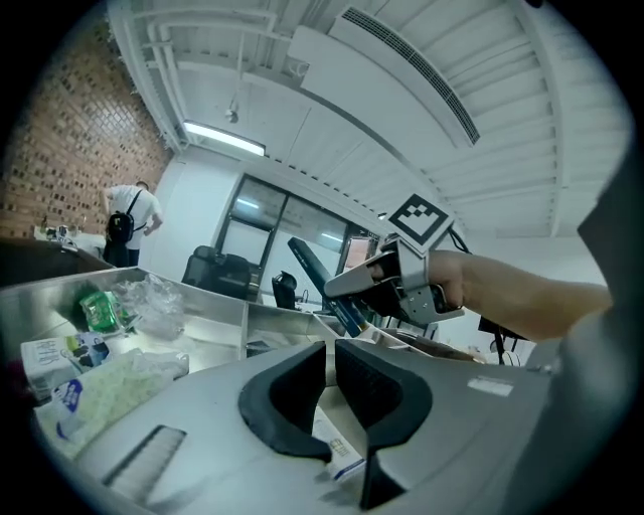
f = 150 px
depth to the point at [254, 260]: 9 ft
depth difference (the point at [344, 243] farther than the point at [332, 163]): 4 ft
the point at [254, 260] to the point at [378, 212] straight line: 9 ft
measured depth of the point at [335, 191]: 9 ft
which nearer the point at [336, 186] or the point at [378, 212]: the point at [336, 186]
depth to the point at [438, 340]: 8 ft
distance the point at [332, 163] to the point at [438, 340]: 13 ft
